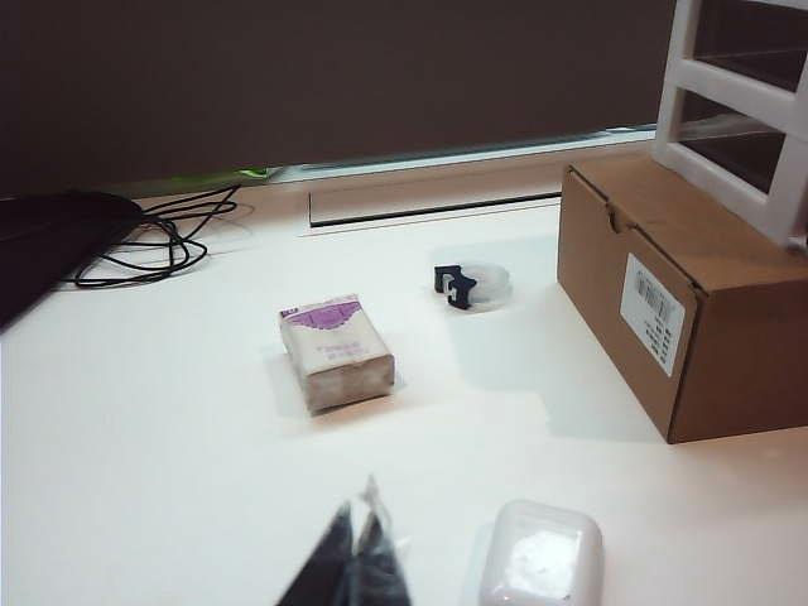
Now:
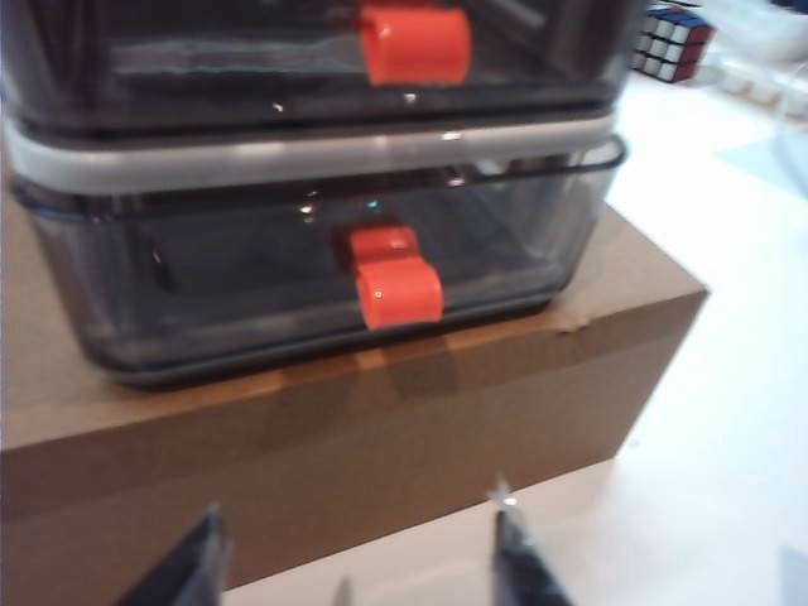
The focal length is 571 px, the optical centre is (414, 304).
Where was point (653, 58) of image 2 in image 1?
out of view
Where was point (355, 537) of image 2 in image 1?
out of view
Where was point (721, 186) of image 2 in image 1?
out of view
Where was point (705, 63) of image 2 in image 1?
out of view
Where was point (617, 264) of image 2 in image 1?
out of view
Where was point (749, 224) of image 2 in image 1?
out of view
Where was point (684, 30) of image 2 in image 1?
out of view
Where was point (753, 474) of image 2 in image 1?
out of view
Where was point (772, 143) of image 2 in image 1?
out of view
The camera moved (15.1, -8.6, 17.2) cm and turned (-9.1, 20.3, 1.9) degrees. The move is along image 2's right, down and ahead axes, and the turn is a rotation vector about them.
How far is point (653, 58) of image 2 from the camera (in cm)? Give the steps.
Same point in image 1: out of view, so can't triangulate
Depth ≈ 65.3 cm
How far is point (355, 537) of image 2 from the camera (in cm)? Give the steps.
Same point in image 1: out of view, so can't triangulate
Depth ≈ 19.8 cm
